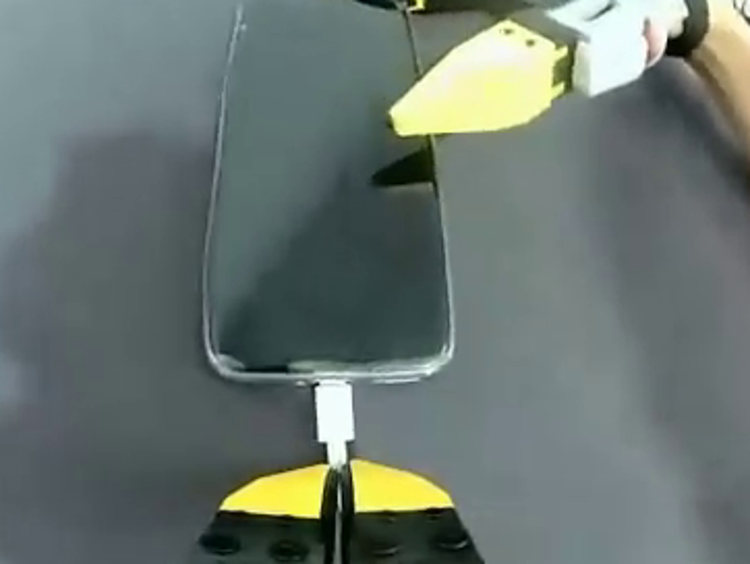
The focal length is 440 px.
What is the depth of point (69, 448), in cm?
12.4
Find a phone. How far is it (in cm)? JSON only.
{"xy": [326, 256], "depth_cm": 13.8}
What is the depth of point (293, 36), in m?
0.164
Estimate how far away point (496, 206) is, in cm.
16.1
